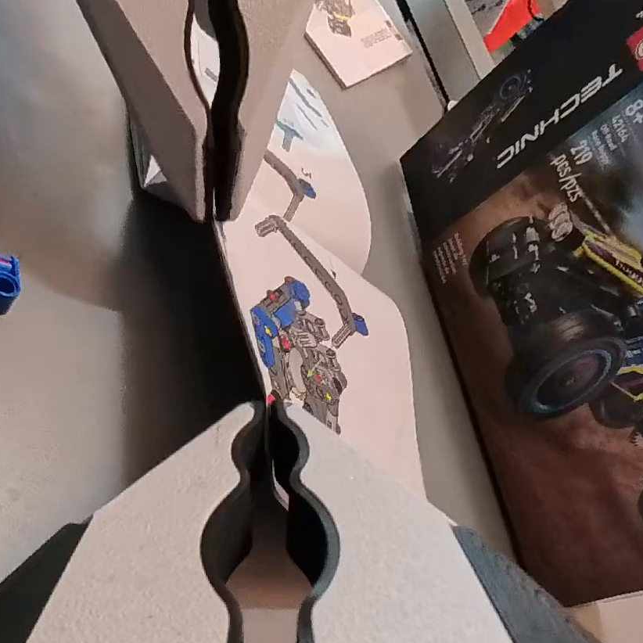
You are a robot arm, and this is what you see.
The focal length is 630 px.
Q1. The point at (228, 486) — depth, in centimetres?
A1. about 9.8 centimetres

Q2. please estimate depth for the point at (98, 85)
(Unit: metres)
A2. about 0.236 metres

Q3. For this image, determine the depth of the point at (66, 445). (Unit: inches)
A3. about 5.9 inches

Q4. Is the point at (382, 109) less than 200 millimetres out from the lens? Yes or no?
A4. no

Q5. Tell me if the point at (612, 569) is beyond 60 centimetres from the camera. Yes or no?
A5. no

